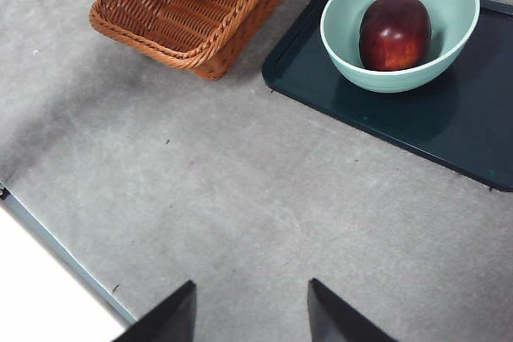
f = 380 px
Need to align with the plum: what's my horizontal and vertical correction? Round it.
Right by 4 inches, up by 3 inches
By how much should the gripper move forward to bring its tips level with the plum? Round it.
9 inches
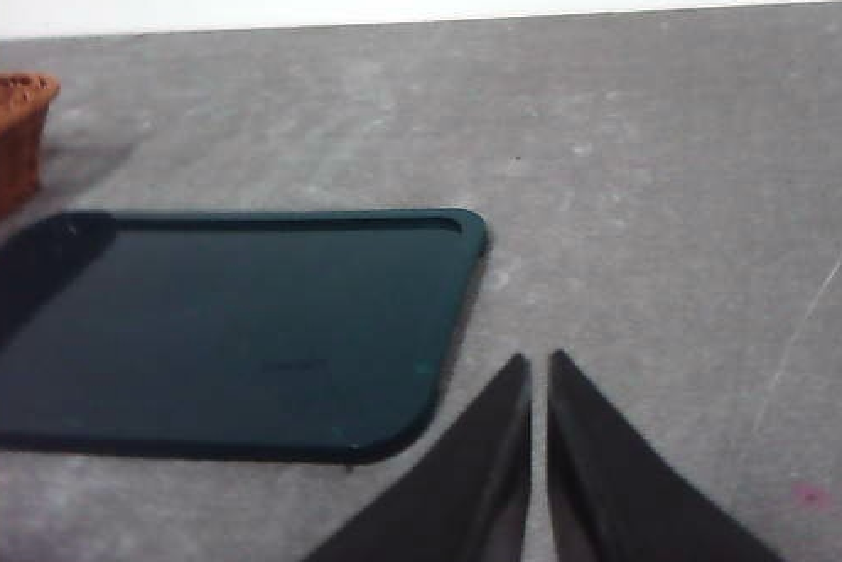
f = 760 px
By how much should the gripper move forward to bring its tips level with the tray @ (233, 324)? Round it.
8 inches
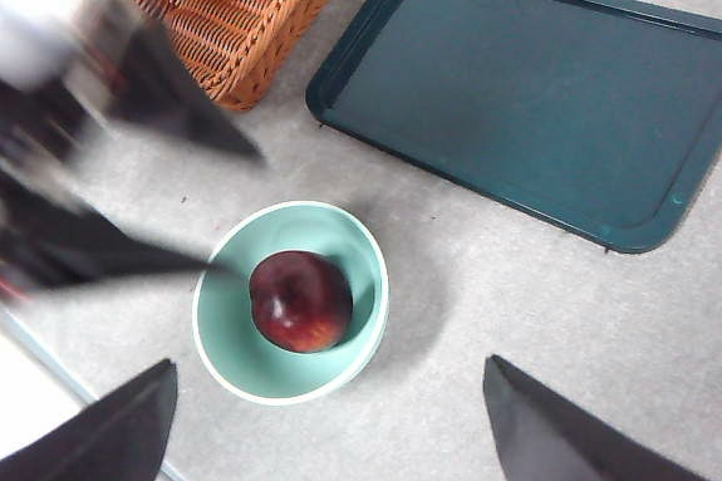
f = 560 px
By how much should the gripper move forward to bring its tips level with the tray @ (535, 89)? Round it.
11 inches
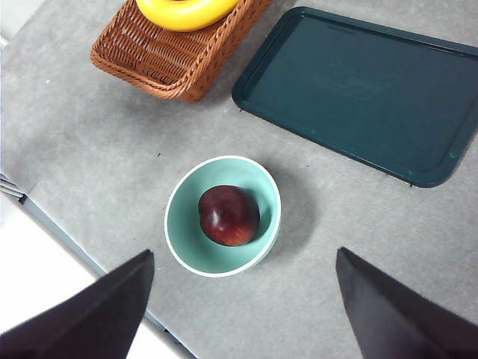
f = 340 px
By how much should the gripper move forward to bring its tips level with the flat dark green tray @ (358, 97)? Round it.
11 inches
